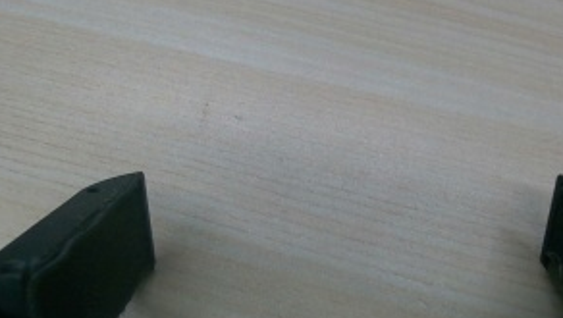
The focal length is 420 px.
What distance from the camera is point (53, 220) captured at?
2.69 inches

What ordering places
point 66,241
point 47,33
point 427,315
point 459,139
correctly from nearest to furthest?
1. point 66,241
2. point 427,315
3. point 459,139
4. point 47,33

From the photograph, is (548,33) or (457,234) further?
(548,33)

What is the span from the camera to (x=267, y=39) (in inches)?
5.31

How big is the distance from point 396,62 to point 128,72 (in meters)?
0.082

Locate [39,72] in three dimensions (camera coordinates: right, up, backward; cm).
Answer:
(-7.3, 2.6, -13.2)

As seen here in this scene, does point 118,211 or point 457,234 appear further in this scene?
point 457,234

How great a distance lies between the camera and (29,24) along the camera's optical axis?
14.1 cm

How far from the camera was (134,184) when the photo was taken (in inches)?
3.17

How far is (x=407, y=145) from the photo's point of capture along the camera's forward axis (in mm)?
116

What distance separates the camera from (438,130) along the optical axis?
11.8cm

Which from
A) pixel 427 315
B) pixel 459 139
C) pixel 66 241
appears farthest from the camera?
pixel 459 139

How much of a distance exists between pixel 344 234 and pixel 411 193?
2.2 centimetres

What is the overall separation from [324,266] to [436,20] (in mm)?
91

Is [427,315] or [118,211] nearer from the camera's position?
[118,211]

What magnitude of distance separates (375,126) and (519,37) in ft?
0.202

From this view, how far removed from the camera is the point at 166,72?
5.10 inches

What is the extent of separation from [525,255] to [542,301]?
0.037 ft

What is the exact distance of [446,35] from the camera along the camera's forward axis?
0.134 meters

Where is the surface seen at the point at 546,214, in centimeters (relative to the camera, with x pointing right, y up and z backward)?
(7.0, -1.5, -10.6)

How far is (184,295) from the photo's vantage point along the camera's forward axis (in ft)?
0.328

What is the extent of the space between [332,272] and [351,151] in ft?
0.112

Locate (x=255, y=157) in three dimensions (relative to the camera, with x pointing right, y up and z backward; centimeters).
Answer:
(-0.7, 0.1, -11.6)
